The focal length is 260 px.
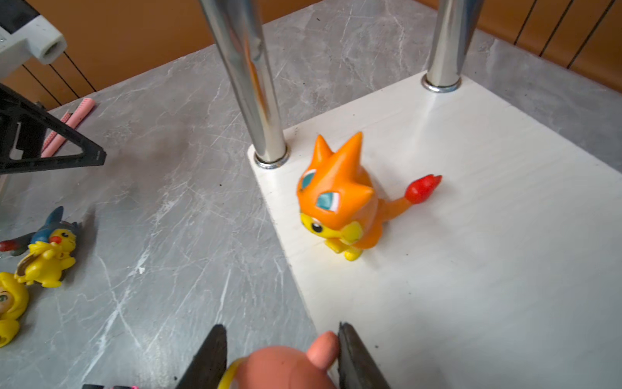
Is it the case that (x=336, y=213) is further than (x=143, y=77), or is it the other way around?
(x=143, y=77)

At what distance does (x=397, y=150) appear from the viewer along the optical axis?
0.201 m

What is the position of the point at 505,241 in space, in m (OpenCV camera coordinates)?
(0.106, 0.024, 0.157)

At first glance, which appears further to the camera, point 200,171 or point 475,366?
point 200,171

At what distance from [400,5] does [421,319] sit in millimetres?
507

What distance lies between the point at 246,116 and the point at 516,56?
0.366 meters

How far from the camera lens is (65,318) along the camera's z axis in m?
0.217

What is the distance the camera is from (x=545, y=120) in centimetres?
29.0

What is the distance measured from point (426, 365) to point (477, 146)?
14.0 cm

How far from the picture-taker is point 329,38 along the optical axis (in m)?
0.443

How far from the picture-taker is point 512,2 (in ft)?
1.259

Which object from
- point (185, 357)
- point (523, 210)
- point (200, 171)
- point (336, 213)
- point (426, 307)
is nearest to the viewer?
point (336, 213)

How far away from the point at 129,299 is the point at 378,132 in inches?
10.12

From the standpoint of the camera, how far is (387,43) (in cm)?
40.9

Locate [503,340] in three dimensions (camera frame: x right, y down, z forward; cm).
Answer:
(8.7, 6.2, 13.1)

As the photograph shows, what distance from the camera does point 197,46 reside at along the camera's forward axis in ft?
1.666

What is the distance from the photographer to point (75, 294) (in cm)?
22.8
